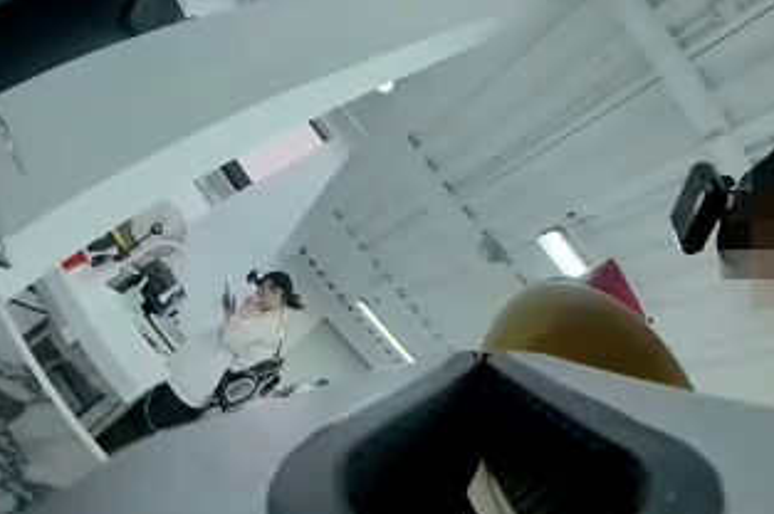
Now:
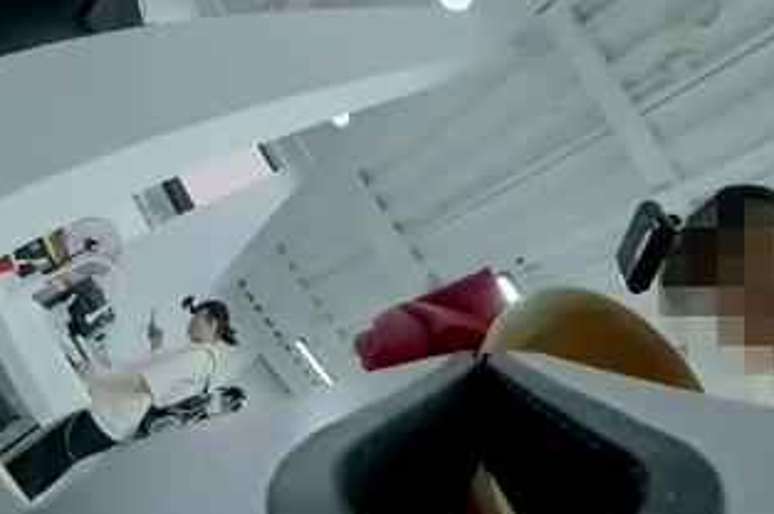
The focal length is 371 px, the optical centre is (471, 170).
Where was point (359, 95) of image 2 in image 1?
[399, 64]
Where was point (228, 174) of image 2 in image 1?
[280, 151]
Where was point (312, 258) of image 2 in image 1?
[368, 222]
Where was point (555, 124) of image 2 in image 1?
[600, 75]
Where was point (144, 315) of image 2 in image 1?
[216, 287]
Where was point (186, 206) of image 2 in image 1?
[244, 183]
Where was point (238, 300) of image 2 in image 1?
[300, 267]
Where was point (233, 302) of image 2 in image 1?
[296, 270]
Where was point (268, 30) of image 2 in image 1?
[302, 10]
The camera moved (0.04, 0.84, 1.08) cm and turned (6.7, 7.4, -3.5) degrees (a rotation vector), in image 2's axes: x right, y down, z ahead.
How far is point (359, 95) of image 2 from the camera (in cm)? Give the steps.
Match in image 1: (399, 64)
Lens distortion: small
Without the rotation = (399, 64) rotated by (-6.7, -7.4, 3.5) degrees = (356, 101)
Disparity in y = 101 − 95 = 6 px, too small to triangulate
Depth by eye ≈ 103.4 cm
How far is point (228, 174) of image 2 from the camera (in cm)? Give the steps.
Match in image 1: (280, 151)
Lens distortion: too large to triangulate
Depth by eye ≈ 455.7 cm
